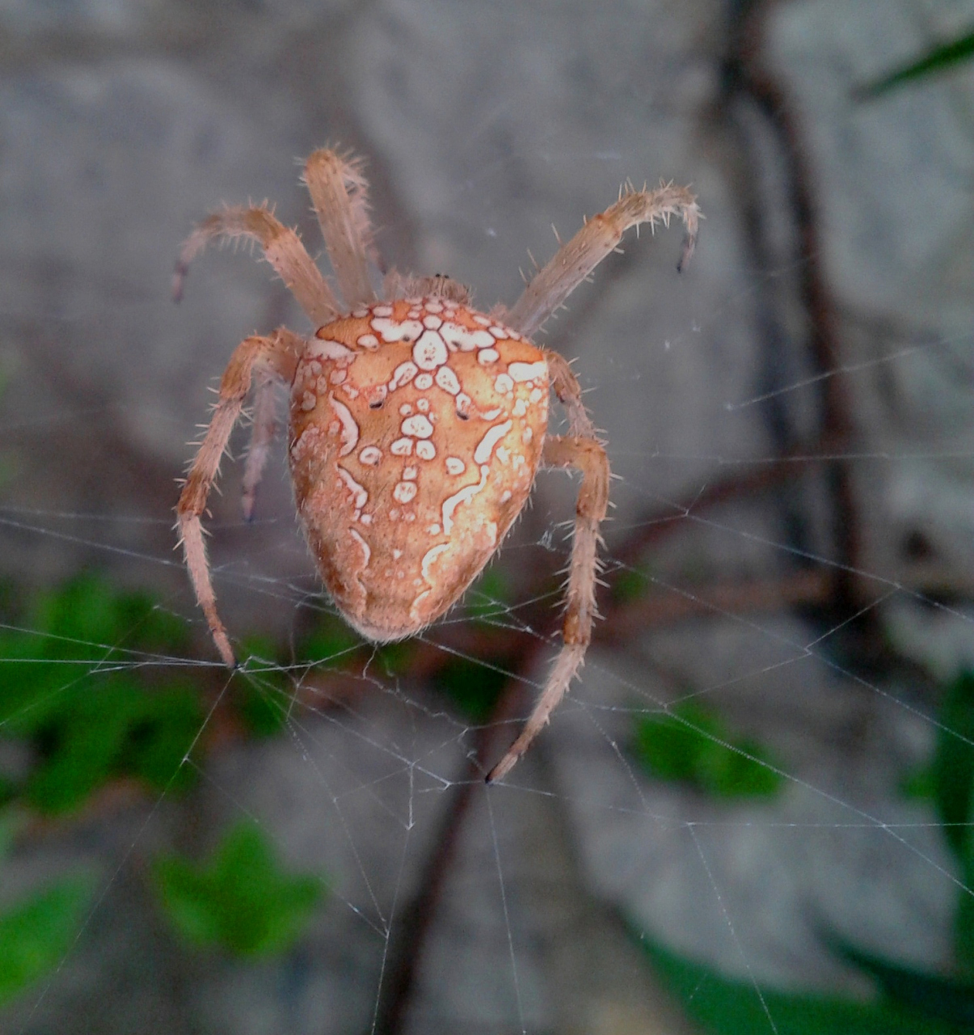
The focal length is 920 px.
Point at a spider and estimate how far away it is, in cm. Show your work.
Location: (411, 420)
Edge pixels: (359, 161), (489, 776)
Span in pixels = √((489 − 359)² + (776 − 161)²) = 629 px
True span ≈ 2.8 cm
Distance from the camera = focal length × true span / span in pixels = 920 × 2.8 / 629 = 4.1 cm
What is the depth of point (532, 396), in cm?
4.2
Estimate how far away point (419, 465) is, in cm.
3.8
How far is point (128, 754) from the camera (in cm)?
5.7
